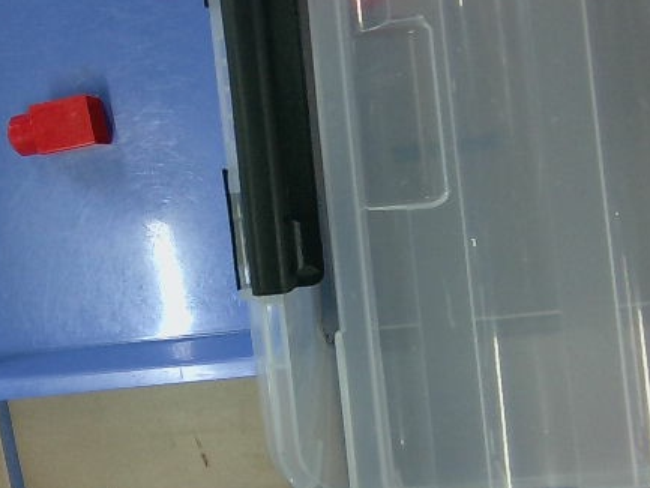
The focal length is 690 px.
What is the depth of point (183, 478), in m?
0.496
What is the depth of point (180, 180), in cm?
46.4
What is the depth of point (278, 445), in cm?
30.5
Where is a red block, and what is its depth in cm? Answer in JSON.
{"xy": [72, 122], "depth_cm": 43.4}
